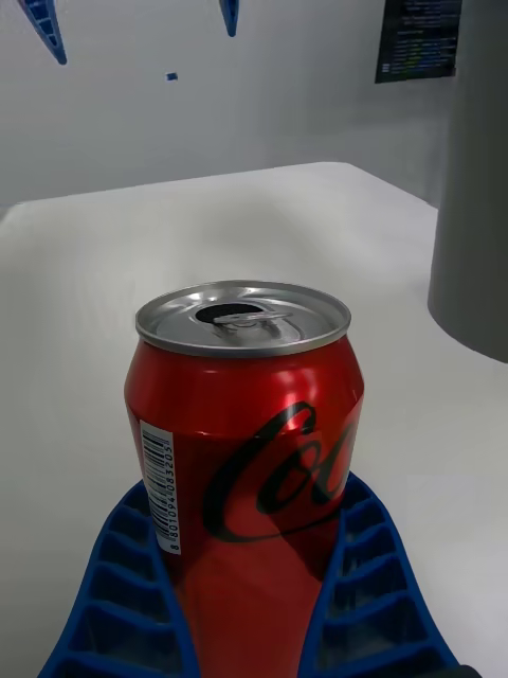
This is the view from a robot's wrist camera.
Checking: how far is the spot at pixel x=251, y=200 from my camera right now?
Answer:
About 0.67 metres.
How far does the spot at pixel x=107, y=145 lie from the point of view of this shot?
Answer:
About 1.43 metres.
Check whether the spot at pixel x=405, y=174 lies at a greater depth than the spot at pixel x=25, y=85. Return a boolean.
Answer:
True
